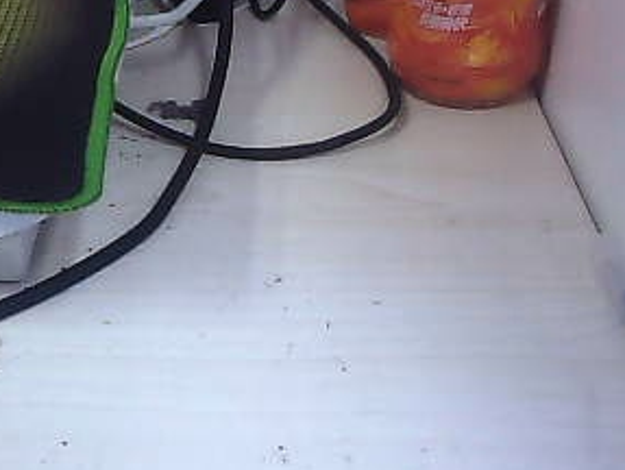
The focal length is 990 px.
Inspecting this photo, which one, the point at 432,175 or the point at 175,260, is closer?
the point at 175,260

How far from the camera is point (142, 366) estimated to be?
1.012 feet

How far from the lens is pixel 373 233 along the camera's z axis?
1.217 ft

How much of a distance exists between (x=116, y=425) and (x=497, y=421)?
11.2 cm

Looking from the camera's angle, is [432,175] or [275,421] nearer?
[275,421]

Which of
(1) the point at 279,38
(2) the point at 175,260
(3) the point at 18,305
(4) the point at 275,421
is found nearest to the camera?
(4) the point at 275,421

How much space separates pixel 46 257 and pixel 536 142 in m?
0.21

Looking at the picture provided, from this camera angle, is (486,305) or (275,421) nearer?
(275,421)

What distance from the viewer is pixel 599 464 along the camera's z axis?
29.0 centimetres

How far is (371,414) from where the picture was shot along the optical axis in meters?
0.30

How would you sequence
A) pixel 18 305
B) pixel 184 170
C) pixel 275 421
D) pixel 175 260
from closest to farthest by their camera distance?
1. pixel 275 421
2. pixel 18 305
3. pixel 175 260
4. pixel 184 170

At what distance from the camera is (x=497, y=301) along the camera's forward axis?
345mm

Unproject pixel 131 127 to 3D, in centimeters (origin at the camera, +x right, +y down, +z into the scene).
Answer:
(-7.8, -4.7, 42.4)

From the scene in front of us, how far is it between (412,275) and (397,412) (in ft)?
0.22

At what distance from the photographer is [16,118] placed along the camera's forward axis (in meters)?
0.30

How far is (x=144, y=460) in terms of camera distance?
0.914ft

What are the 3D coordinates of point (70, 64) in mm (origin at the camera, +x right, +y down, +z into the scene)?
(-81, -57, 325)

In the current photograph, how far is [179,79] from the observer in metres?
0.46

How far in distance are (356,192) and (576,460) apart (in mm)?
141

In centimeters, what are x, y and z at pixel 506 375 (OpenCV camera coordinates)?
(5.9, 4.3, 31.6)

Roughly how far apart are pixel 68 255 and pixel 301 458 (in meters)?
0.12

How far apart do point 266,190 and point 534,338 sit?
0.12m

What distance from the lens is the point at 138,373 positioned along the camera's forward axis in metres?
0.31
